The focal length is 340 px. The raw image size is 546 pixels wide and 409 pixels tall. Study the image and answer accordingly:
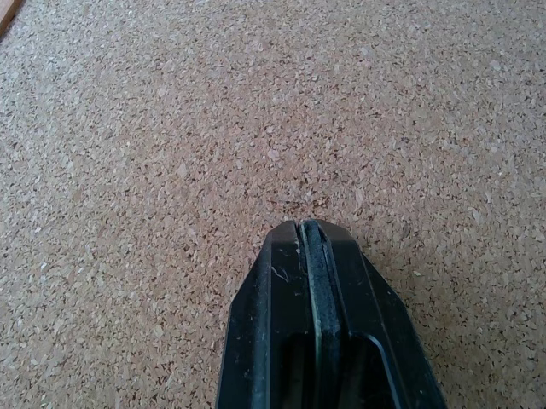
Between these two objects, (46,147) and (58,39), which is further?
(58,39)

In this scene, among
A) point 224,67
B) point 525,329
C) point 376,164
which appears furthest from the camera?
point 224,67

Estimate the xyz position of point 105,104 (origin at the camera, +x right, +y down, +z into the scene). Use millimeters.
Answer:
(-69, -42, 137)

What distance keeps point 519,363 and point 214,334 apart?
0.082m

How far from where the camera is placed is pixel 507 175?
10.4cm

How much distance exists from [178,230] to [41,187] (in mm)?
60

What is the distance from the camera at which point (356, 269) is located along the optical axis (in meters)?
0.072

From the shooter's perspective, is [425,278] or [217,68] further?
[217,68]

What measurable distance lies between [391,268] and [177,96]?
0.334 ft

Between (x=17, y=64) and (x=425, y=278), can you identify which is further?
(x=17, y=64)

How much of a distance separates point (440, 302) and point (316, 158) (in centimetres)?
5.8

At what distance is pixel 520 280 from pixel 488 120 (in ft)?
0.179

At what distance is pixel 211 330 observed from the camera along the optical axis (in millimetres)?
99

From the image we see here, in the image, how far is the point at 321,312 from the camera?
0.206ft

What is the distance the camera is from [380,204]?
10.7cm

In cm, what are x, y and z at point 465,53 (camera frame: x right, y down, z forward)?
(7.2, -5.8, 12.5)

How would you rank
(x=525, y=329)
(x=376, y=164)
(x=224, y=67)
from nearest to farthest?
(x=525, y=329) → (x=376, y=164) → (x=224, y=67)

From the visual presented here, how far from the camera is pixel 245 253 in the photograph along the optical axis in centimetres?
10.6

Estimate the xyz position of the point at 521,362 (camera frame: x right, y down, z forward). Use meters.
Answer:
(0.064, 0.041, 0.086)

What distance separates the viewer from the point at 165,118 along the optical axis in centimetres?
13.0

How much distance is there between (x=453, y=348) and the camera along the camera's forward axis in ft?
0.292

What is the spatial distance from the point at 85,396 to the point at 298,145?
10.2 centimetres

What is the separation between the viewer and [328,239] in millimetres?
82
